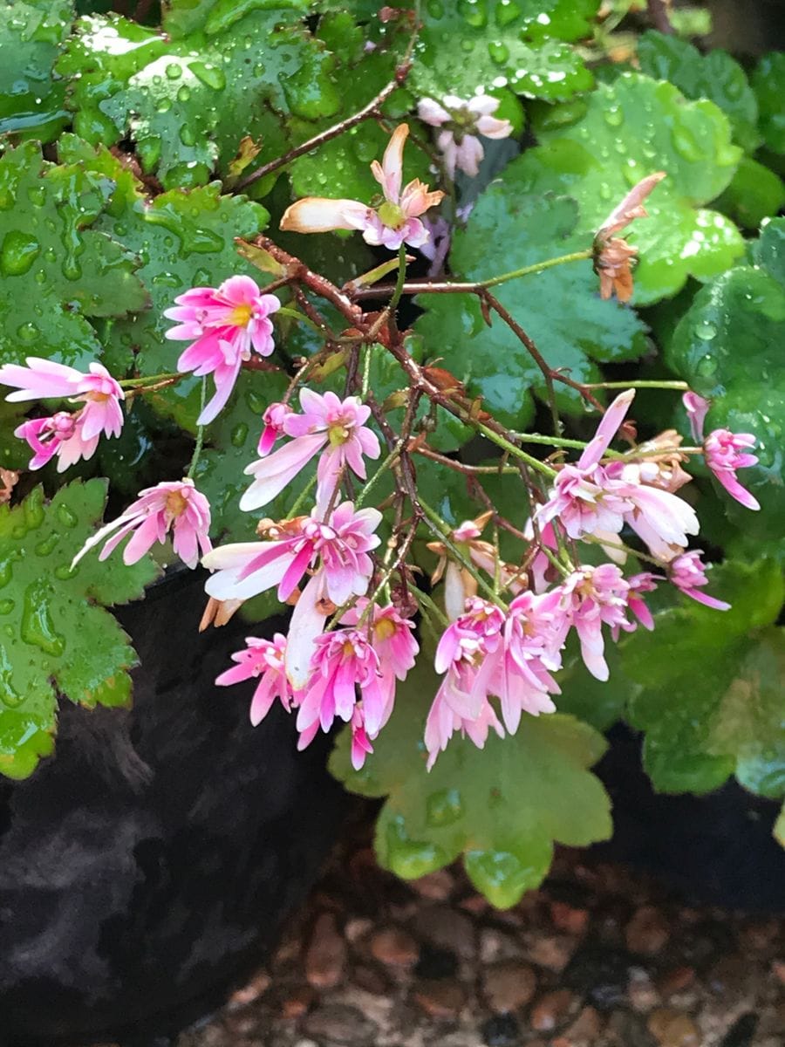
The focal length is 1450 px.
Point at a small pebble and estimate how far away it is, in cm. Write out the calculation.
Location: (325, 954)
Edge pixels: (324, 988), (328, 913)
Size in pixels = sqrt((328 - 324)^2 + (988 - 913)^2) = 75 px
Actual size ≈ 2.4 cm
Depth = focal length * actual size / size in pixels = 1450 * 2.4 / 75 = 46.4 cm
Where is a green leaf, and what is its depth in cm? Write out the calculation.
Location: (168, 261)
Edge pixels: (105, 150), (192, 430)
Size in pixels = sqrt((192 - 105)^2 + (430 - 150)^2) = 293 px
Actual size ≈ 6.2 cm
Depth = focal length * actual size / size in pixels = 1450 * 6.2 / 293 = 30.7 cm
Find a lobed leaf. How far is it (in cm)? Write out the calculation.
Location: (481, 795)
Edge pixels: (331, 771), (608, 813)
Size in pixels = sqrt((608 - 331)^2 + (813 - 771)^2) = 280 px
Actual size ≈ 7.4 cm
Depth = focal length * actual size / size in pixels = 1450 * 7.4 / 280 = 38.3 cm
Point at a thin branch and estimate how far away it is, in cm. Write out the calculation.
Location: (331, 131)
Edge pixels: (236, 192), (410, 66)
Size in pixels = sqrt((410 - 236)^2 + (192 - 66)^2) = 215 px
Actual size ≈ 4.8 cm
Depth = focal length * actual size / size in pixels = 1450 * 4.8 / 215 = 32.4 cm
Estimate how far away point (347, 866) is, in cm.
48.9
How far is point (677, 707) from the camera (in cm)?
39.5
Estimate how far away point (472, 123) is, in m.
0.336
